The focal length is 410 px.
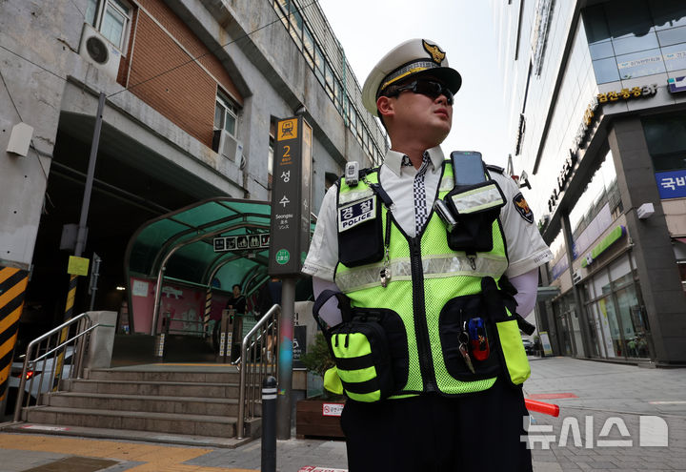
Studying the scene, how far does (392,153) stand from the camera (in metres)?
1.93

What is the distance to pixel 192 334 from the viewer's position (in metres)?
12.8

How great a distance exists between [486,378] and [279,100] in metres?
17.5

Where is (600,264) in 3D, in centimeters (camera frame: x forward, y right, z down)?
(1811, 1147, 127)

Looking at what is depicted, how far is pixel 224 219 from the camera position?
10.7 meters

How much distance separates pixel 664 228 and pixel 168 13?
56.1 ft

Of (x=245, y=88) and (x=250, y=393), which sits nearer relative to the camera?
(x=250, y=393)

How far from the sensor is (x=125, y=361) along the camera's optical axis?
8625 millimetres

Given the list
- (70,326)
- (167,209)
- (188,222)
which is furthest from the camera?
(167,209)

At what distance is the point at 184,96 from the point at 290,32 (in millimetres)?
9063

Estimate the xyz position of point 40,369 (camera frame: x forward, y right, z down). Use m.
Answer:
(7.35, -5.46, 2.41)

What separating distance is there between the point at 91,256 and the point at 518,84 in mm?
40760

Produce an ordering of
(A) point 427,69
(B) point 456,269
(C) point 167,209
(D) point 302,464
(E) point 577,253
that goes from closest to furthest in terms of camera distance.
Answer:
1. (B) point 456,269
2. (A) point 427,69
3. (D) point 302,464
4. (C) point 167,209
5. (E) point 577,253

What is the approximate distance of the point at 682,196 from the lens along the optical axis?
1382cm

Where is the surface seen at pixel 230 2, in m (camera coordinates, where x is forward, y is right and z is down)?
(13.48, -3.74, -7.73)

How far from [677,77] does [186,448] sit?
62.3 ft

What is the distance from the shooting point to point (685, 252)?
526 inches

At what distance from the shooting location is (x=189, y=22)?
1229cm

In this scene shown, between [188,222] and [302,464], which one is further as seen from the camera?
[188,222]

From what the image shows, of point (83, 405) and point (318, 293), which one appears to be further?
point (83, 405)

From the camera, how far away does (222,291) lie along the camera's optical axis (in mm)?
14391

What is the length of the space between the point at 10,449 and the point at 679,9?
22886mm

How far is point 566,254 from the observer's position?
25.1 m
